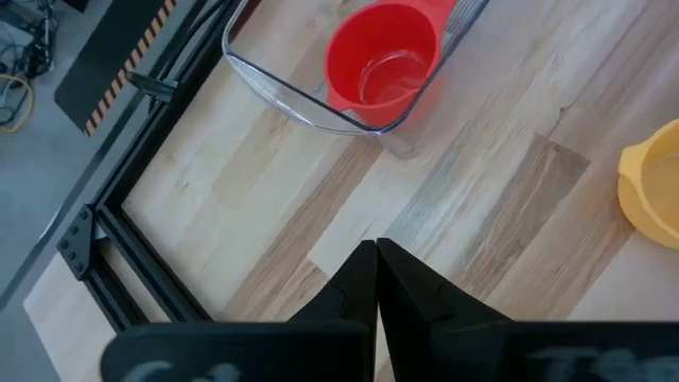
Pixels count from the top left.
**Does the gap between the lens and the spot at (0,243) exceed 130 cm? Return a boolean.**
true

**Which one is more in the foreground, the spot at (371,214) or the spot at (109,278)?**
the spot at (371,214)

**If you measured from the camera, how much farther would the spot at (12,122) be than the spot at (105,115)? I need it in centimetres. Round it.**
31 cm

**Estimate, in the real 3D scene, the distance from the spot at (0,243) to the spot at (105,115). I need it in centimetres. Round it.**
102 cm

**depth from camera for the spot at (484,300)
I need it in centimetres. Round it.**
24 cm

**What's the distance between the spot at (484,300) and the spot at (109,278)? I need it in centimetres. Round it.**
37 cm

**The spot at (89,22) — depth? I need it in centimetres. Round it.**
213 cm

